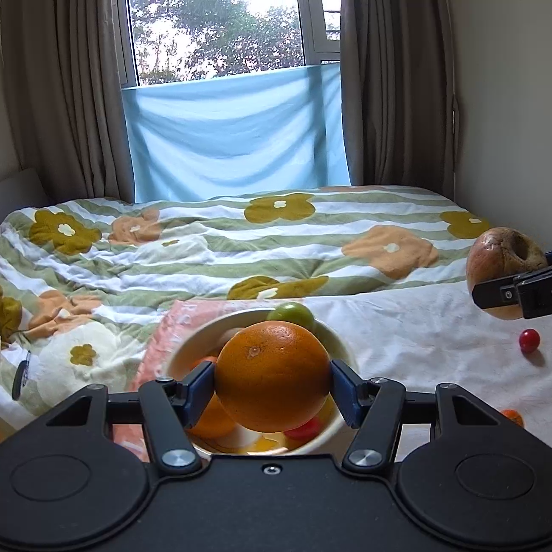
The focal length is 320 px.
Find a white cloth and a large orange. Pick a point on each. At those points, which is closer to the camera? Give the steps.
White cloth: pixel (426, 336), depth ≈ 35.3 cm
Large orange: pixel (272, 372), depth ≈ 12.7 cm
Comparison: 12.7 < 35.3
Answer: large orange
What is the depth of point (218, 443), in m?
0.27
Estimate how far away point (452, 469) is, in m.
0.05
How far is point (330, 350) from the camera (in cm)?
32.7
